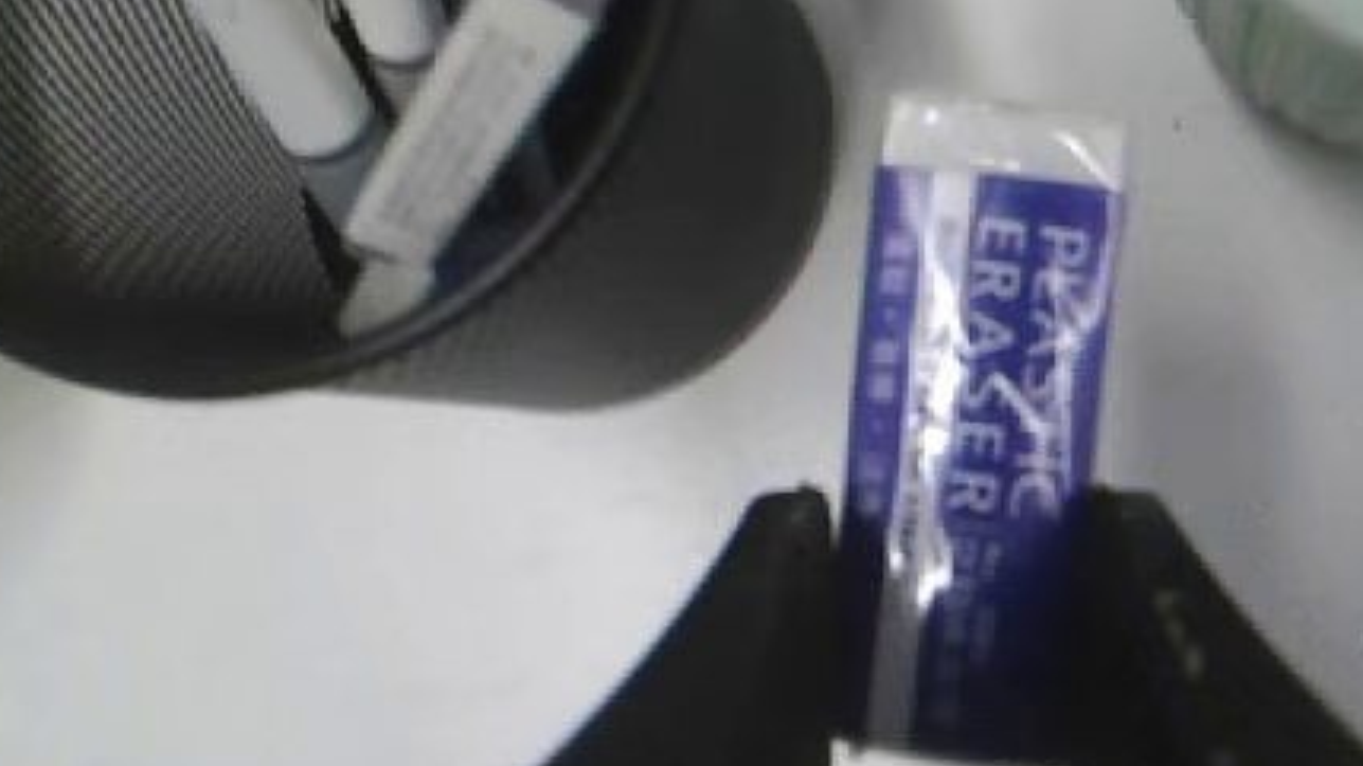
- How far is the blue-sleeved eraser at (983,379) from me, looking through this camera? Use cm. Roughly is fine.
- 12 cm
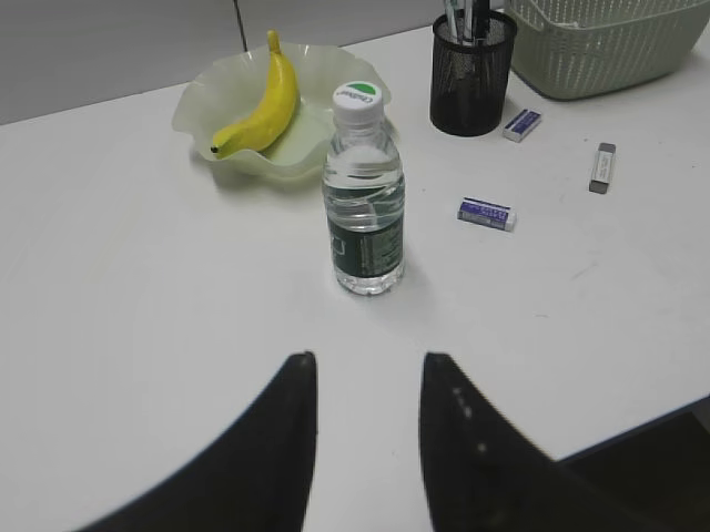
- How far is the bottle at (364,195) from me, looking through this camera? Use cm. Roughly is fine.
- 36 cm
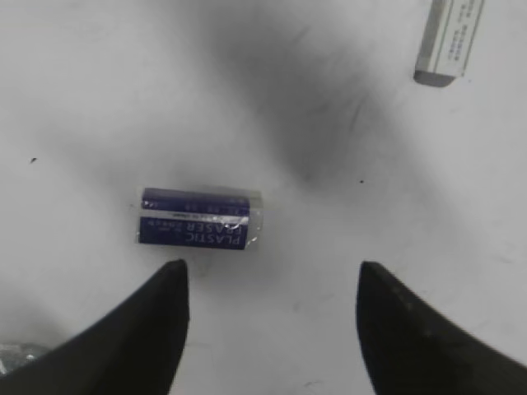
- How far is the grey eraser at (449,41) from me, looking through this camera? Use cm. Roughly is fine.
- 16 cm
